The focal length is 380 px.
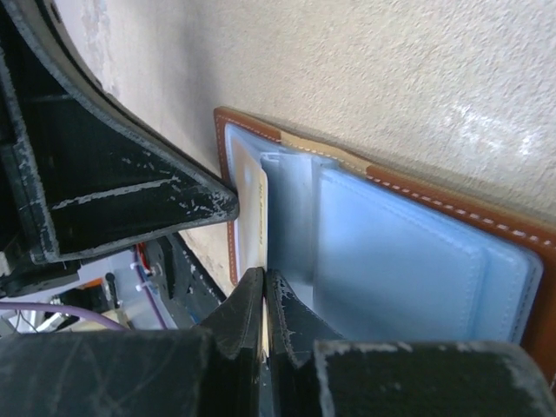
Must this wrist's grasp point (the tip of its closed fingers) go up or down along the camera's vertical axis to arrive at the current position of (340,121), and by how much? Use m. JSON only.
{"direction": "up", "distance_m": 0.055}

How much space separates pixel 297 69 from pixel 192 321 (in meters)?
0.27

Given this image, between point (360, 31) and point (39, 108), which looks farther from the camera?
point (39, 108)

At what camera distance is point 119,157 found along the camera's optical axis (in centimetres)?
15.2

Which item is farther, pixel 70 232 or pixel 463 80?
pixel 70 232

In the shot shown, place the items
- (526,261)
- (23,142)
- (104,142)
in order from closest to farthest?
(526,261), (23,142), (104,142)

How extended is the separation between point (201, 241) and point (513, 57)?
0.726ft

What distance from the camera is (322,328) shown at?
3.32 inches

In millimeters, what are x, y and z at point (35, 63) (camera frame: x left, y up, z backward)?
(85, 51, -130)

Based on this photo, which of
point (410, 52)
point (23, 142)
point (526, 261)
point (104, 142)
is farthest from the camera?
point (104, 142)

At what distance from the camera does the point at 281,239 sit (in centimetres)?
14.4

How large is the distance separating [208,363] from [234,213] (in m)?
0.14

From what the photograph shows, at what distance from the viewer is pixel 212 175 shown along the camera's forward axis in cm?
17.5

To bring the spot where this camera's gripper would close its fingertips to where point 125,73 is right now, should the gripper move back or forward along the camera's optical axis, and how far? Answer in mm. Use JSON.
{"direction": "forward", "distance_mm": 144}

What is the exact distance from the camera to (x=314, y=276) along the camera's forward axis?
0.14 metres

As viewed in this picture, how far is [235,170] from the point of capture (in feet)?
0.56

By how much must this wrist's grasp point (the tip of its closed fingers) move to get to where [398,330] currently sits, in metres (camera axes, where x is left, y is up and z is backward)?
(-0.038, -0.006, 0.042)

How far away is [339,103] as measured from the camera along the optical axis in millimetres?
115

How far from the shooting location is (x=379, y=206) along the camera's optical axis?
0.10 metres

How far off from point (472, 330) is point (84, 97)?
14.0 centimetres

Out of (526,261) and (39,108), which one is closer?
(526,261)

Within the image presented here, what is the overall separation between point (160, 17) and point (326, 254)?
0.16 m

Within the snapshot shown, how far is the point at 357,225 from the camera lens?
110mm

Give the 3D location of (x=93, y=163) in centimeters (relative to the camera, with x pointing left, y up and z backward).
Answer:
(7.4, 1.8, -15.0)

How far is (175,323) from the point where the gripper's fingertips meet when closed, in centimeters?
27.3

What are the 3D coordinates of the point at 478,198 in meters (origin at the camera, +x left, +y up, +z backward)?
(-0.046, 0.002, -0.087)

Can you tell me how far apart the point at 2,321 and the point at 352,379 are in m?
1.23
